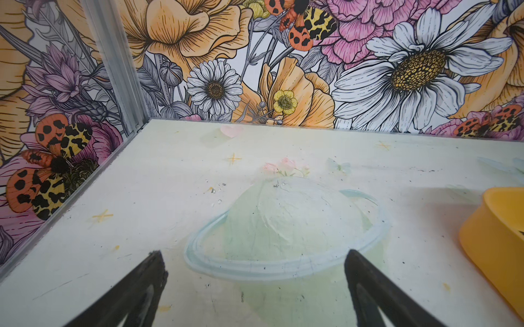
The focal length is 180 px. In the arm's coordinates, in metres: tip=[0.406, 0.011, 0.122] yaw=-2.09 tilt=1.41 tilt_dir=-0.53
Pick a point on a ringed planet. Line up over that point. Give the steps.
Ringed planet: pixel (286, 235)
Spot straight below the gripper: below the image
Error right in the image ~ 0.046 m
Error up in the image ~ 0.089 m
Image right, in the arm's axes = (cos(yaw), sin(yaw)) = (cos(-2.09), sin(-2.09)) = (-0.496, -0.868)
Image up, in the arm's axes = (-sin(yaw), cos(yaw)) = (0.868, -0.496)
Move = error right * image right + error up * image up = 0.046 * (-0.496, -0.868) + 0.089 * (0.868, -0.496) = (0.054, -0.084) m
Goal = tip + move = (0.406, 0.011) + (0.054, -0.084) = (0.460, -0.073) m
Distance to move = sqrt(0.054**2 + (-0.084)**2) = 0.100 m
Lined up before moving (within 0.02 m)? 0.100 >= 0.02, so no
